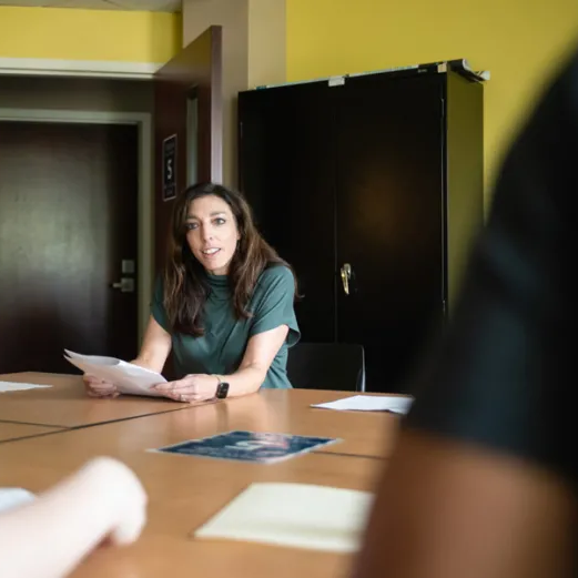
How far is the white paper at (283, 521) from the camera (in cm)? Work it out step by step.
Endpoints: (196, 530), (359, 548)
Physical span ≈ 18.0 cm
Apparent span = √((359 − 196)² + (548 − 530)²) = 164 px
Focal length ≈ 890 px
Depth = focal length × physical span ÷ apparent span = 890 × 18.0 ÷ 164 = 97.7 cm
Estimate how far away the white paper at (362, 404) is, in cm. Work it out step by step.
Endpoints: (312, 404), (407, 410)
Physical span ≈ 21.2 cm
Apparent span = √((407 − 312)² + (410 − 404)²) = 95 px
Depth = focal length × physical span ÷ apparent span = 890 × 21.2 ÷ 95 = 198.6 cm
